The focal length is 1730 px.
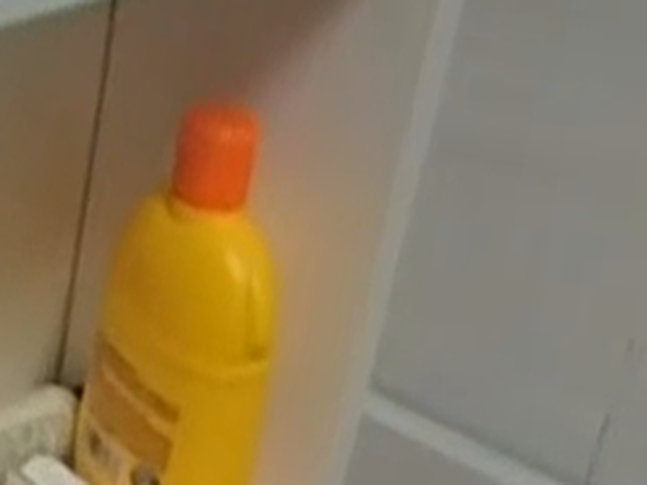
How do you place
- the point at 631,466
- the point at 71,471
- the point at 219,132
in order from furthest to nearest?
the point at 631,466
the point at 71,471
the point at 219,132

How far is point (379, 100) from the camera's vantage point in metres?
0.539

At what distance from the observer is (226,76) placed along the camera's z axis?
0.495 metres

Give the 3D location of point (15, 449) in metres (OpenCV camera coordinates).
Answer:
(-0.092, 0.062, 0.514)

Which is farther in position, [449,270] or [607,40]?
[449,270]

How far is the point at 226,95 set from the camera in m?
0.513

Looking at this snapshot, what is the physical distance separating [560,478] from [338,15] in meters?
0.206

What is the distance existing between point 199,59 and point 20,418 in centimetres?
13.3

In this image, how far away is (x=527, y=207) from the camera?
1.944 feet

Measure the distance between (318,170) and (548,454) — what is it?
0.422 ft

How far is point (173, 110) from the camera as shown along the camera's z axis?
512 mm

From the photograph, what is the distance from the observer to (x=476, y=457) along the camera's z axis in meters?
0.608

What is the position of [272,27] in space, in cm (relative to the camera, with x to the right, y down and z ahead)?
(-1.4, -5.7, 46.1)

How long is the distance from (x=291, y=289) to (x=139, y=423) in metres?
0.145

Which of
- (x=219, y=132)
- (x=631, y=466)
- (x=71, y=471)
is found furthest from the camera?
(x=631, y=466)

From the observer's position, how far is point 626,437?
57.2cm

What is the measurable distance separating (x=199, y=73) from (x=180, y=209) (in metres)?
0.040

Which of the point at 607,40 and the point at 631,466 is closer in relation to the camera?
the point at 607,40

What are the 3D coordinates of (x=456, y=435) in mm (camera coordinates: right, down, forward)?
(46, 68, 611)

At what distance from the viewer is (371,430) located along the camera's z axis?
2.034ft

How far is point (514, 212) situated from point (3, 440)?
7.69 inches

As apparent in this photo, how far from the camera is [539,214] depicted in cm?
59.7

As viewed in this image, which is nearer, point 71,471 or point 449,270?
point 71,471
